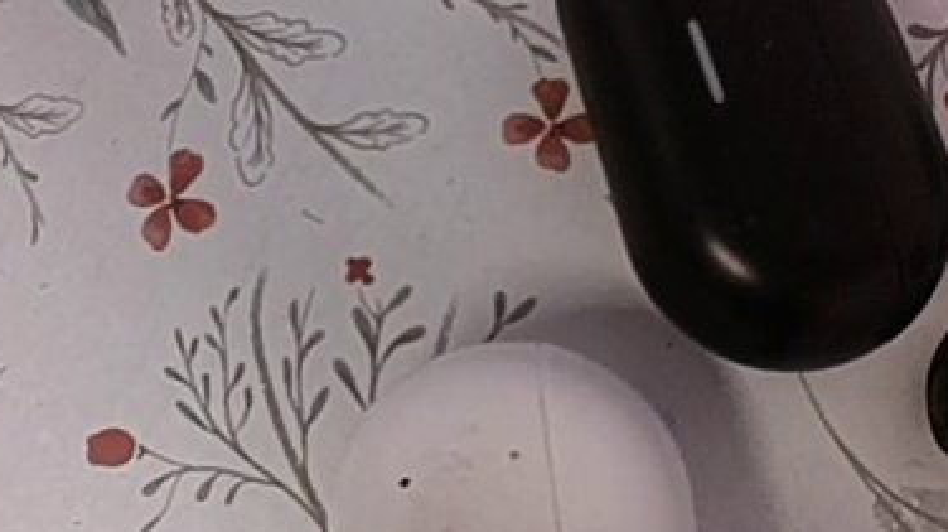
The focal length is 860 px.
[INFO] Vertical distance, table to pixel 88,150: 0.0 centimetres.
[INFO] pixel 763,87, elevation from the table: 2.3 centimetres.
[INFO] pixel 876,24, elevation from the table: 1.9 centimetres.
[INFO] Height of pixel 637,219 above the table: 1.5 centimetres.
